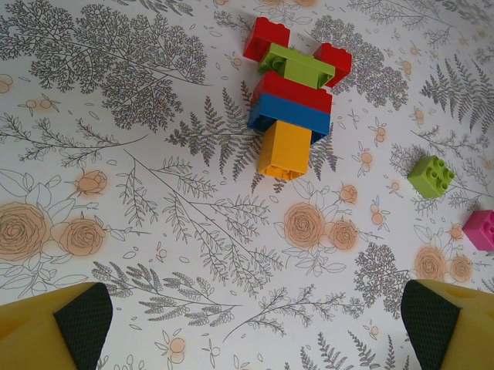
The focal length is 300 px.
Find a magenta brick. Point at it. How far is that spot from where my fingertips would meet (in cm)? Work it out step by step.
Where the fingertips would meet: at (255, 295), depth ≈ 9.4 cm
Magenta brick: at (479, 227), depth ≈ 31.0 cm
Ahead = object depth − fingertip depth = 31.0 − 9.4 = 21.6 cm
Right of the fingertips ≈ 23.8 cm
Down from the fingertips ≈ 0.9 cm
Distance = √(ahead² + right² + down²) = √(21.6² + 23.8² + 0.9²) = 32.2 cm
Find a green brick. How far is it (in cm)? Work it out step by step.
Pixel: (431, 177)
Opposite edges: (417, 162), (445, 190)
Apparent size = √((445 − 417)² + (190 − 162)²) = 40 px
True size ≈ 3.8 cm
Distance from the camera = focal length × true size ÷ apparent size = 300 × 3.8 ÷ 40 = 28.5 cm
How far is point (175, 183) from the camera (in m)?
0.239
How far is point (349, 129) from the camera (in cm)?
30.1
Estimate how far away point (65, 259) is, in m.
0.207
